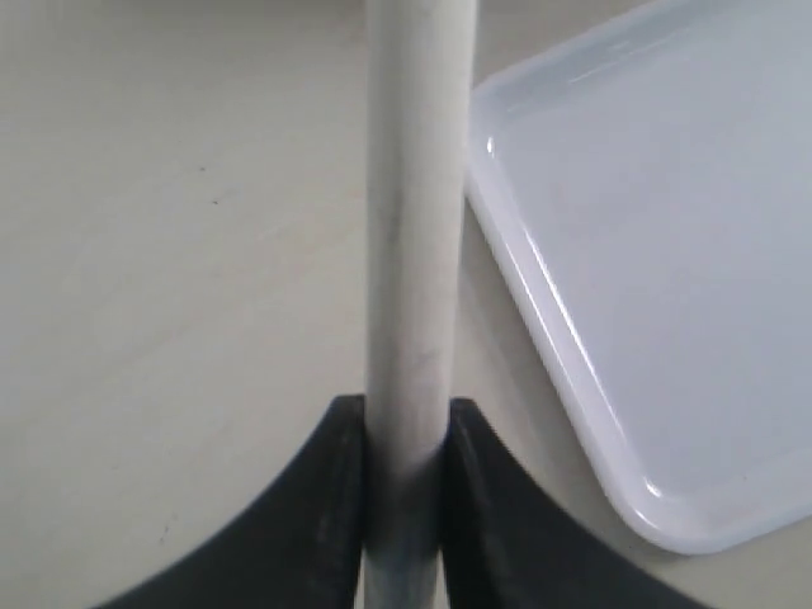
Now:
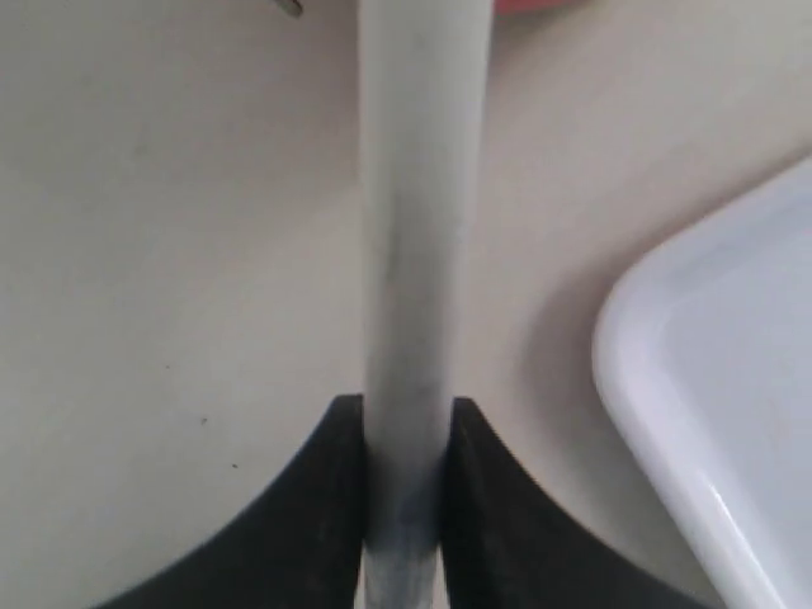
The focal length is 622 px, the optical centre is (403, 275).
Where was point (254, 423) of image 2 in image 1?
[230, 177]
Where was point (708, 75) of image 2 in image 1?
out of view
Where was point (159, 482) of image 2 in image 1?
[156, 211]
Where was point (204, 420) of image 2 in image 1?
[197, 173]
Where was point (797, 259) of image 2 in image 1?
[577, 104]
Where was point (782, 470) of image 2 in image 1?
[558, 232]
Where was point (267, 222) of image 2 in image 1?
[266, 52]
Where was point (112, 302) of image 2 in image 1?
[155, 90]
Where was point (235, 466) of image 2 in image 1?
[210, 204]
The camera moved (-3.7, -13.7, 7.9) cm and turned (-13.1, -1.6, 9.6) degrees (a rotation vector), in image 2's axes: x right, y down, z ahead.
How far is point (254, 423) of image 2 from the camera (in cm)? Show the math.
Same point in image 1: (230, 177)
Lens distortion: small
Without the rotation = (230, 177) rotated by (13.1, 1.6, -9.6) degrees = (212, 57)
Parallax in y = 57 - 423 = -366 px
Pixels from centre = 57 - 275 = -218 px
Depth = (focal length * move down - pixels from centre * move ahead) / parallax = (622 * (-13.7) - (-218) * 7.9) / (-366) = (-8521.4 - (-1722.2)) / (-366) = -6799.2 / (-366) = 18.6 cm
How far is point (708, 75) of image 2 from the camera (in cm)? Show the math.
Same point in image 1: out of view, so can't triangulate
Estimated depth ≈ 15.9 cm
